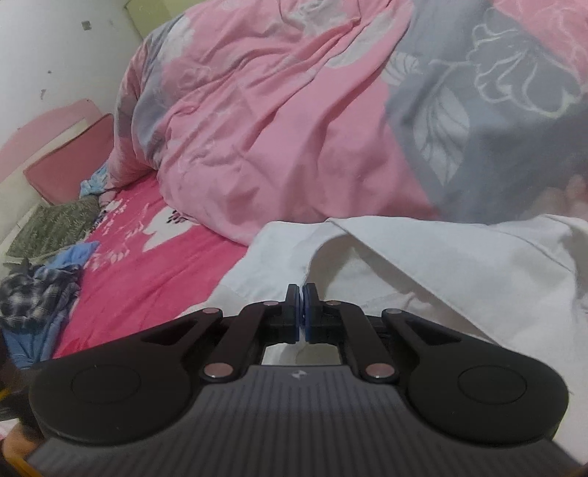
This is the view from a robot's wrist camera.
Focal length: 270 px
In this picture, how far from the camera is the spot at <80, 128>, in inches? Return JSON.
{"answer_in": 39.7}
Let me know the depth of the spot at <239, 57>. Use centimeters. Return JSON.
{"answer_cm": 40.4}
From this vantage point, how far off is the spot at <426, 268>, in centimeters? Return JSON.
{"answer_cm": 12.2}
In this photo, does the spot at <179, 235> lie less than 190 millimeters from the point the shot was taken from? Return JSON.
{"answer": false}
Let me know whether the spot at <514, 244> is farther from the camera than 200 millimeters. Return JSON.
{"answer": false}
